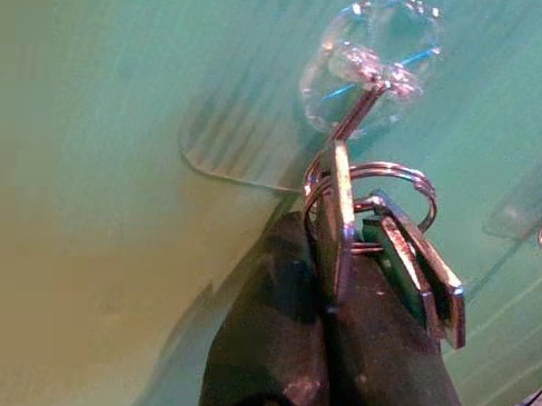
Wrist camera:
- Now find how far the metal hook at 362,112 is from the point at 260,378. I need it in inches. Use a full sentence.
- The segment joining the point at 260,378 and the metal hook at 362,112 has a length of 2.2in.
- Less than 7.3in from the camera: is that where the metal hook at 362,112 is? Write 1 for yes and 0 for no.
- 1
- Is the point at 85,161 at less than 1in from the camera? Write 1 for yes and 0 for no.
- 0
